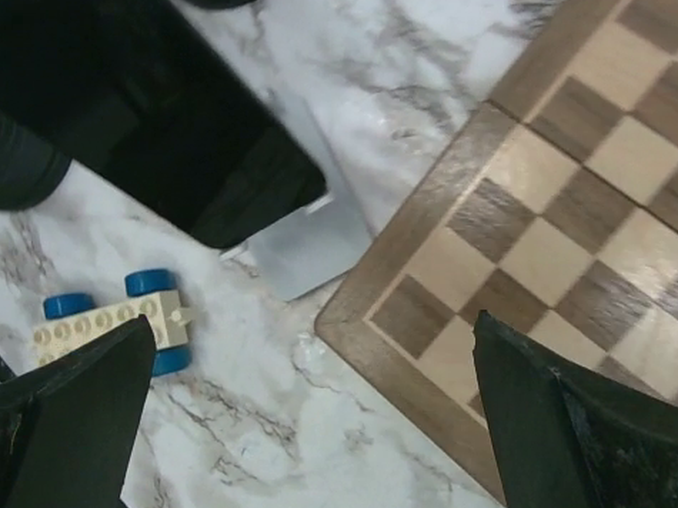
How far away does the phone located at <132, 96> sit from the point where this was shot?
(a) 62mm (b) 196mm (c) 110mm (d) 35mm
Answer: (b)
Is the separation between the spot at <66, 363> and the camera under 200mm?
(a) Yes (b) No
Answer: (a)
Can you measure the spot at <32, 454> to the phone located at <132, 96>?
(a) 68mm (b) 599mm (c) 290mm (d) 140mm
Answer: (d)
